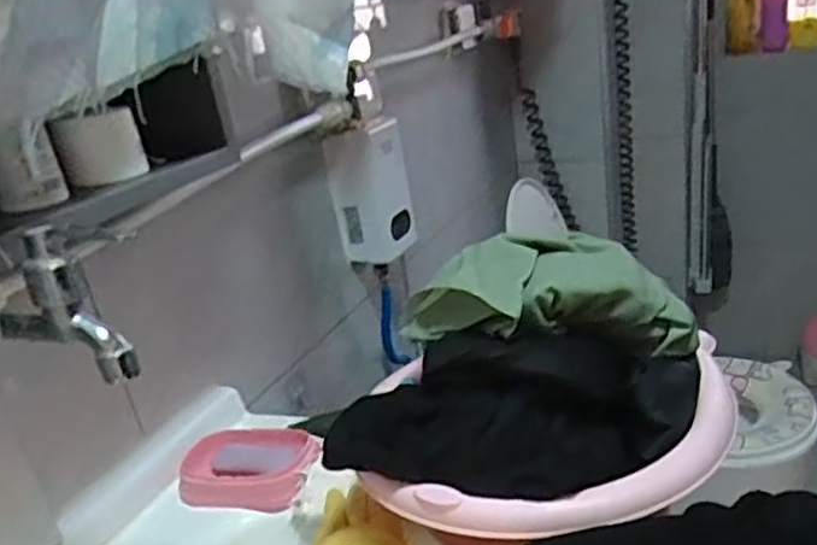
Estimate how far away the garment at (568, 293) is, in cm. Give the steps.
Edges: (411, 306), (696, 319)
True size: about 22.0 cm
Size in pixels = sqrt((696 - 411)^2 + (319 - 306)^2) = 285 px
Focal length: about 780 px
Distance from the camera = focal length * true size / size in pixels = 780 * 22.0 / 285 = 60.2 cm
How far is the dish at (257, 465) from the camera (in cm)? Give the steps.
Edges: (180, 463), (307, 472)
True size: about 12.3 cm
Size in pixels = sqrt((307 - 180)^2 + (472 - 463)^2) = 127 px
Distance from the camera = focal length * true size / size in pixels = 780 * 12.3 / 127 = 75.5 cm
